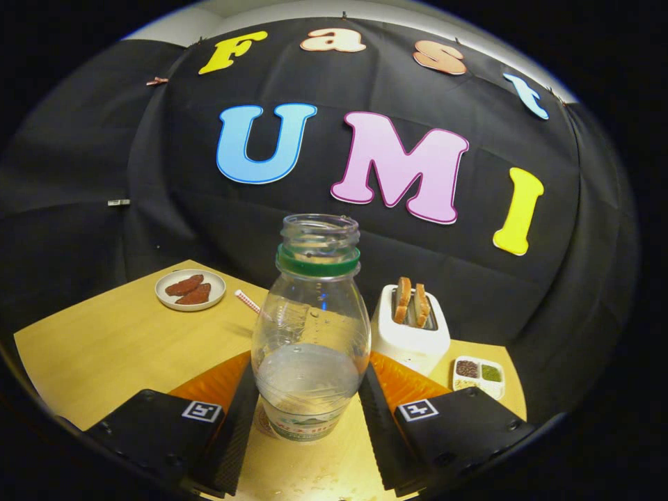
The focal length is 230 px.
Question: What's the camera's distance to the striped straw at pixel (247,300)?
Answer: 14 inches

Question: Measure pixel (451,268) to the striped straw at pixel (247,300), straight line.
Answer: 21 inches

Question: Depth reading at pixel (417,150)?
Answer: 21 inches

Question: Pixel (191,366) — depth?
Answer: 12 inches

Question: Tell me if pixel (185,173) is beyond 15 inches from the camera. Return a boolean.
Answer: True

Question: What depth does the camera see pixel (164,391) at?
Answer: 8 inches

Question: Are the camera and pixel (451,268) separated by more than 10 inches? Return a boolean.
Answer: True

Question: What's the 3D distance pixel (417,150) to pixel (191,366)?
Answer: 30 inches

